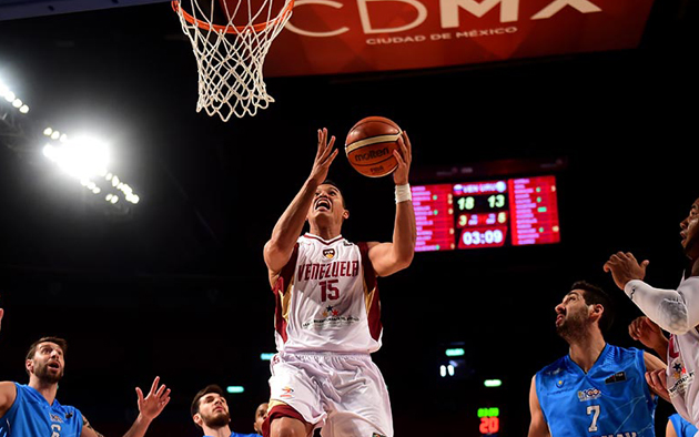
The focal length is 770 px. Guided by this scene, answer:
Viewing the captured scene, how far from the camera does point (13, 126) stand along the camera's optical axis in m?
8.71

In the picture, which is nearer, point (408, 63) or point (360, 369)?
point (360, 369)

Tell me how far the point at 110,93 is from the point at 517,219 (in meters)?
5.13

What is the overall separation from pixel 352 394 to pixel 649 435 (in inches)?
79.8

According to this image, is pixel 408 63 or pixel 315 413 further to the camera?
pixel 408 63

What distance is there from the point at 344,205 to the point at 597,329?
6.17ft

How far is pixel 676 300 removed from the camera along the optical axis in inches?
118

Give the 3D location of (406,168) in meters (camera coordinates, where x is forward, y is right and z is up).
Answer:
(3.94, 0.29, 0.26)

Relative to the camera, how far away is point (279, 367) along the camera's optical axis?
3.70m

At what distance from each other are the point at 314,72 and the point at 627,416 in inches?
202

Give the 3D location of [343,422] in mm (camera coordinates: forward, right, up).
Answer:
(3562, -28, -939)

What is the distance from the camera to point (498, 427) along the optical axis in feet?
37.4

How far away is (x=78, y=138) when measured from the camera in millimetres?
9394

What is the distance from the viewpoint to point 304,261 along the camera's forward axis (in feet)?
13.2

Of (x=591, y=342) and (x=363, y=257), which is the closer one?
(x=363, y=257)

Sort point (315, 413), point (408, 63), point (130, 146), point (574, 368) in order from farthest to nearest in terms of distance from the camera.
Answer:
point (130, 146)
point (408, 63)
point (574, 368)
point (315, 413)

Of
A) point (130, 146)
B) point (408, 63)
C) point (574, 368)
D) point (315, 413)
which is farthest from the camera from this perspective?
point (130, 146)

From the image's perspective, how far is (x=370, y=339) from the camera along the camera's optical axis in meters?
3.87

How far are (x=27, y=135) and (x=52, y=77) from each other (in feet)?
2.62

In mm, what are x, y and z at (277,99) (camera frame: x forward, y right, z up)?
(10413, -966, 1609)

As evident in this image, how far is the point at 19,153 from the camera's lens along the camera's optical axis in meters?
9.24

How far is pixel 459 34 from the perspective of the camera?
780 cm

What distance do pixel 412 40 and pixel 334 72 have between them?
1.01 metres
